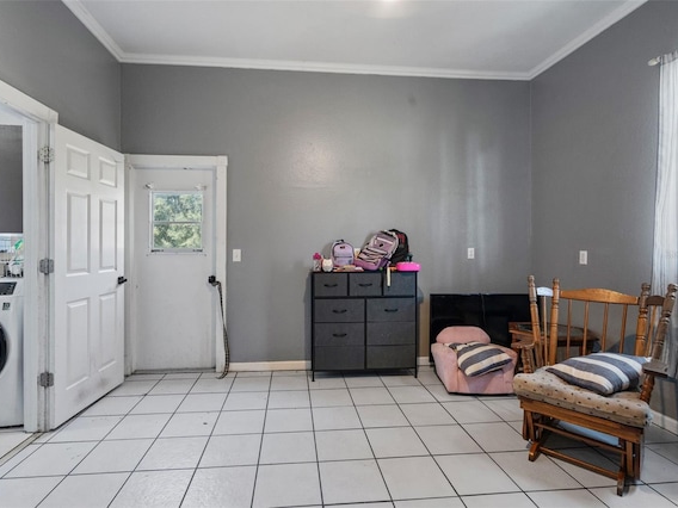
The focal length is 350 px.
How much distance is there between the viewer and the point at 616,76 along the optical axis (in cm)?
271

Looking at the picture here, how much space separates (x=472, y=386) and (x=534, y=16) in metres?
2.93

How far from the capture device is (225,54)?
3.14 metres

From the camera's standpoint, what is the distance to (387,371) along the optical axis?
10.8 ft

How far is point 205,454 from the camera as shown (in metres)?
1.98

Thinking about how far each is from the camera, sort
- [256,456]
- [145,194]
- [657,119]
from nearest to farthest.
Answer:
[256,456] < [657,119] < [145,194]

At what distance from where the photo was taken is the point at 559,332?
9.56ft

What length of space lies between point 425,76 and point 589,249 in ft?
7.14

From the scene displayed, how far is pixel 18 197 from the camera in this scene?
232 cm

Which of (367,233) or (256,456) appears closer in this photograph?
(256,456)

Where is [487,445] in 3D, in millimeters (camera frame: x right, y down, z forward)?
(897, 1162, 2143)

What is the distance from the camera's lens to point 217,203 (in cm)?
322

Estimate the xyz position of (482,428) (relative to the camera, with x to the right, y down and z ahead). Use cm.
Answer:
(95, 116, 234)

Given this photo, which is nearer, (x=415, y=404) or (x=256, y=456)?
(x=256, y=456)

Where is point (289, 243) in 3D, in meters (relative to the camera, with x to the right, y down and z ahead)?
(-0.49, -0.10, 3.34)

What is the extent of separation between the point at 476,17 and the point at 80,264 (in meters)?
3.47

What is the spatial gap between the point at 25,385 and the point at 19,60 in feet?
6.55

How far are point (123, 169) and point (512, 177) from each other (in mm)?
3746

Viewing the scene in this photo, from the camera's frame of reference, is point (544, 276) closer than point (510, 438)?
No

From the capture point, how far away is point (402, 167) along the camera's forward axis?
3.48 meters

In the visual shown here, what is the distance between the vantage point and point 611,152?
2.76 meters

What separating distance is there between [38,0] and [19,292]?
1.86 metres

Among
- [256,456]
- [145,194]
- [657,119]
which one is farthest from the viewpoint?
[145,194]
